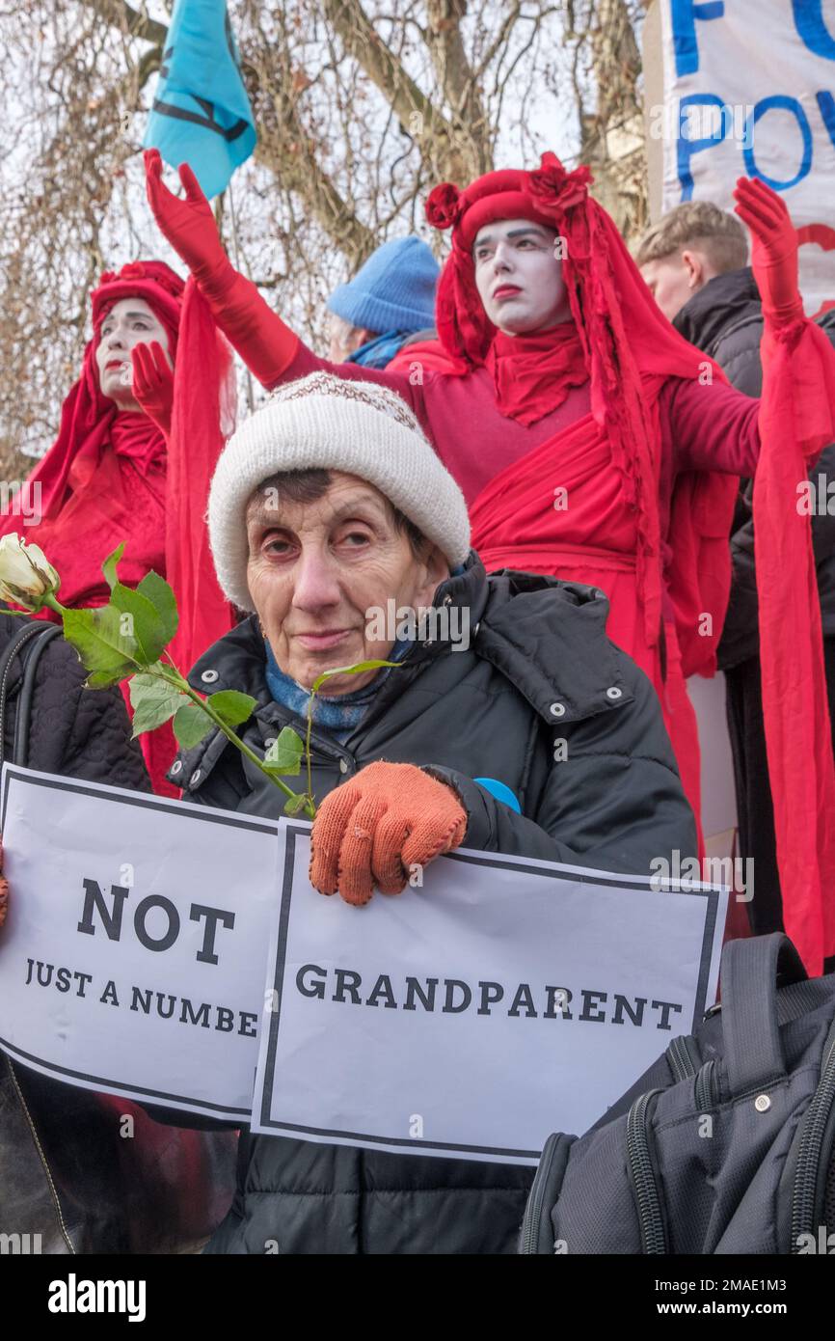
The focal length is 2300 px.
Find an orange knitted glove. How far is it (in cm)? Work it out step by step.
Pixel: (382, 831)
Edge pixels: (309, 876), (450, 787)
Size in pixels = sqrt((450 - 309)^2 + (876 - 787)^2) = 167 px
True size ≈ 12.9 cm
Depth = focal length * true size / size in pixels = 2300 * 12.9 / 167 = 177.7 cm
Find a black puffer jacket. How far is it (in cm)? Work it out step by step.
Pixel: (557, 819)
Edge pixels: (337, 1248), (542, 578)
Size in pixels = sqrt((542 - 337)^2 + (1248 - 578)^2) = 701 px
True size ≈ 61.5 cm
Depth = focal length * true size / size in pixels = 2300 * 61.5 / 701 = 201.8 cm
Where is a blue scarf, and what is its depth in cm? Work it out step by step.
Pixel: (332, 704)
Edge pixels: (274, 698), (378, 688)
Size in pixels = sqrt((378 - 274)^2 + (698 - 688)^2) = 104 px
True size ≈ 9.5 cm
Depth = focal length * true size / size in pixels = 2300 * 9.5 / 104 = 210.1 cm
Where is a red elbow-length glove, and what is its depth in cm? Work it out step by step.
Pixel: (217, 272)
Edge pixels: (145, 151), (279, 377)
Size in pixels = sqrt((279 - 145)^2 + (377 - 151)^2) = 263 px
True size ≈ 35.0 cm
Depth = focal length * true size / size in pixels = 2300 * 35.0 / 263 = 306.1 cm
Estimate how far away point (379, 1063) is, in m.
1.844
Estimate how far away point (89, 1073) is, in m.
1.918
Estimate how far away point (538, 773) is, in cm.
204.0
